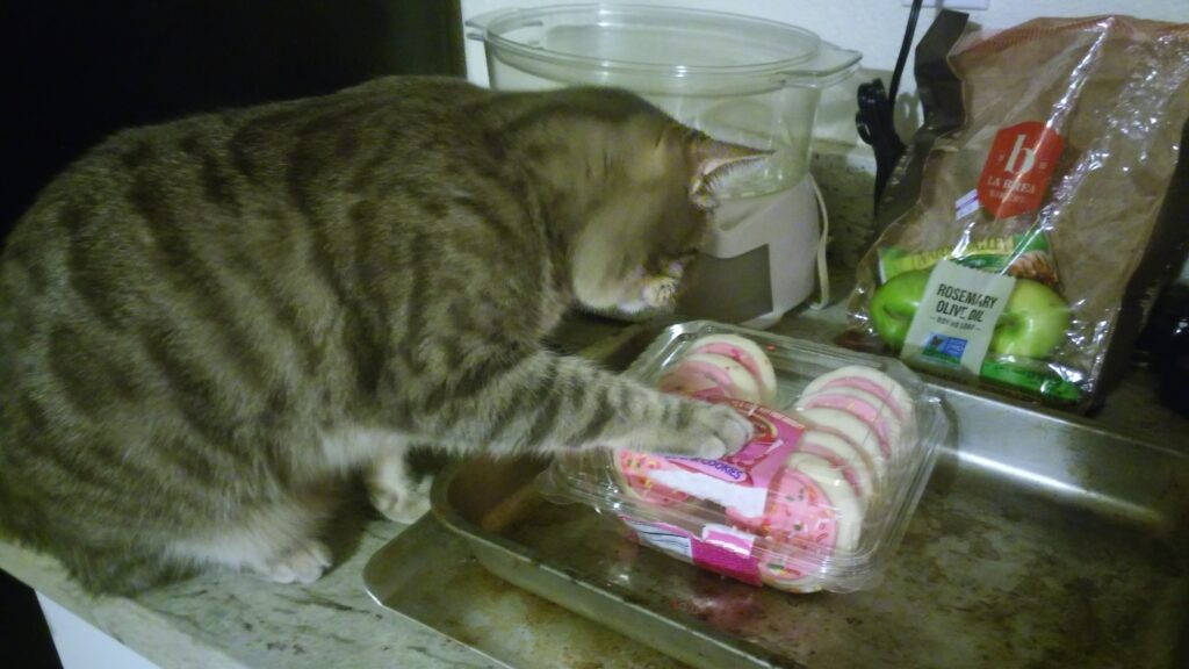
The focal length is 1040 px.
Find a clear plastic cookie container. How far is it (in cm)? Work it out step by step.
Location: (787, 468)
Edges: (541, 479), (937, 450)
Size in pixels = sqrt((937 - 541)**2 + (479 - 450)**2) = 397 px
Real size ~ 21.1 cm
Distance from the camera = focal length * real size / size in pixels = 1040 * 21.1 / 397 = 55.3 cm
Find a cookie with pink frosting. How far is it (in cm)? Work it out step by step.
Location: (805, 522)
Edges: (777, 587), (830, 465)
Size in pixels = sqrt((830 - 777)**2 + (587 - 465)**2) = 133 px
Real size ~ 6.7 cm
Distance from the camera = focal length * real size / size in pixels = 1040 * 6.7 / 133 = 52.4 cm
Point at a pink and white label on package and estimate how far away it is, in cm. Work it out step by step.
Location: (720, 488)
Edges: (653, 545), (800, 424)
Size in pixels = sqrt((800 - 653)**2 + (545 - 424)**2) = 190 px
Real size ~ 10.0 cm
Distance from the camera = focal length * real size / size in pixels = 1040 * 10.0 / 190 = 54.7 cm
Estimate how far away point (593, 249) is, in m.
0.594
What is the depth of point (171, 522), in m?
0.554
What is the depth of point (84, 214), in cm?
52.4
